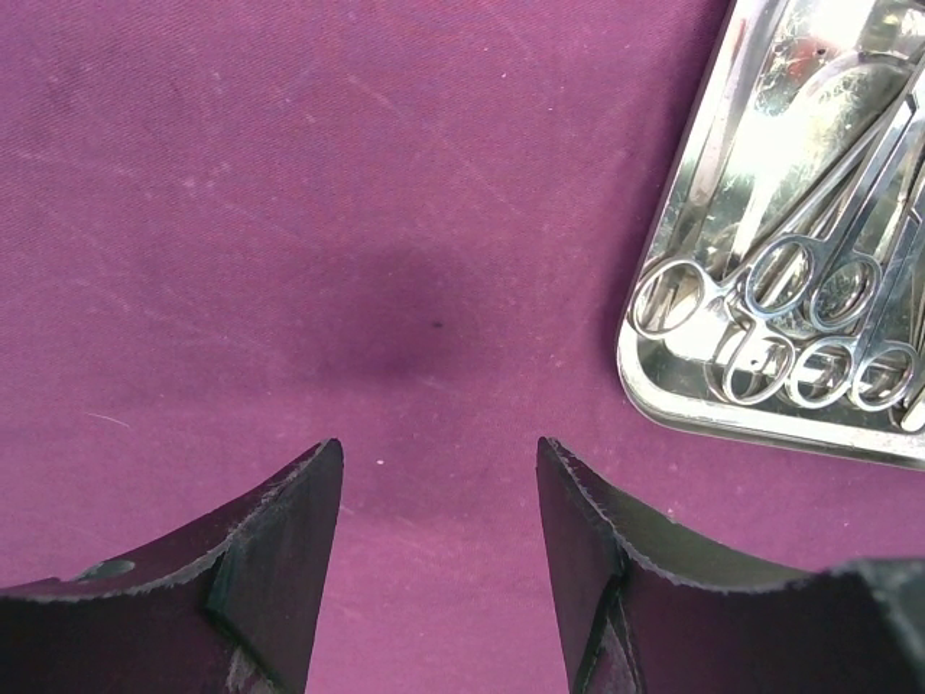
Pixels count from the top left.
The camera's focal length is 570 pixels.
Operator: fingertips to the small shiny rectangular steel tray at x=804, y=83, forward component along the gripper's axis only? Give it in cm.
Robot: 8.9 centimetres
Operator: fingertips to the purple cloth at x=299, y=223, forward component along the gripper's axis only? Give it in cm.
Robot: 5.5 centimetres
Operator: Tell me the sideways offset of the small shiny rectangular steel tray relative to the end effector. Give it in cm.
Robot: 10.8 centimetres right
Operator: Would you say the purple cloth is left or right of the gripper?
Robot: Left
